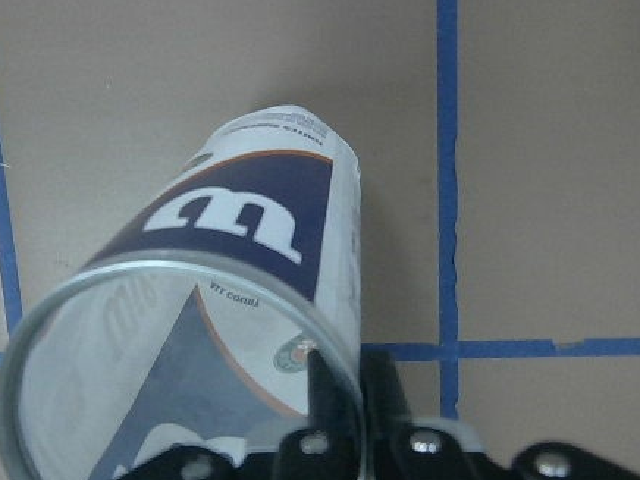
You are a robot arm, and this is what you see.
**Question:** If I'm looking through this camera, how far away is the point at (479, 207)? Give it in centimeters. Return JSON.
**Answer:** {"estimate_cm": 35.3}

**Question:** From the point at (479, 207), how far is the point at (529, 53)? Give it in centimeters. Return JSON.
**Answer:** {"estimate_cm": 7.9}

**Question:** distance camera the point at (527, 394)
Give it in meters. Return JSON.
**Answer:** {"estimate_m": 0.372}

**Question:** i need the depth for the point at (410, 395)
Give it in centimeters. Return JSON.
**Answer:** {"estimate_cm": 37.6}

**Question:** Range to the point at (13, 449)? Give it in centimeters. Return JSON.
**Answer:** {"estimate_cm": 16.3}

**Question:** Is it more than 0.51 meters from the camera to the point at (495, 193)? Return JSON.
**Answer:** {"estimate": false}

